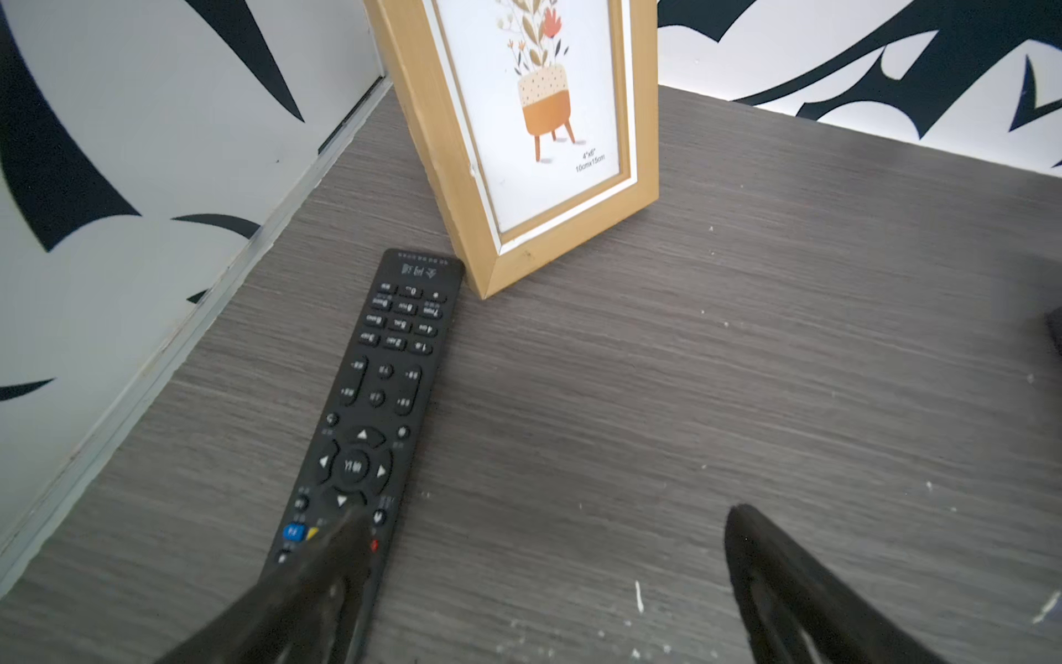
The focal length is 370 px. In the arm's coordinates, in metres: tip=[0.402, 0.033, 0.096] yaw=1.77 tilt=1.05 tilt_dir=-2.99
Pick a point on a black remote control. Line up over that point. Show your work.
Black remote control: at (359, 455)
Spot straight below the gripper: (525, 549)
Error right in the image ≈ -0.073 m
Error up in the image ≈ 0.032 m
Image right, in the arm's axes = (cos(yaw), sin(yaw)) = (cos(1.77), sin(1.77)) = (-0.198, 0.980)
Image up, in the arm's axes = (-sin(yaw), cos(yaw)) = (-0.980, -0.198)
Move = error right * image right + error up * image up = -0.073 * (-0.198, 0.980) + 0.032 * (-0.980, -0.198) = (-0.017, -0.078) m
New position = tip + move = (0.402, 0.033) + (-0.017, -0.078) = (0.385, -0.045) m
Length of the move = sqrt((-0.017)^2 + (-0.078)^2) = 0.080 m
Already lined up (within 0.02 m)? 0.080 >= 0.02, so no
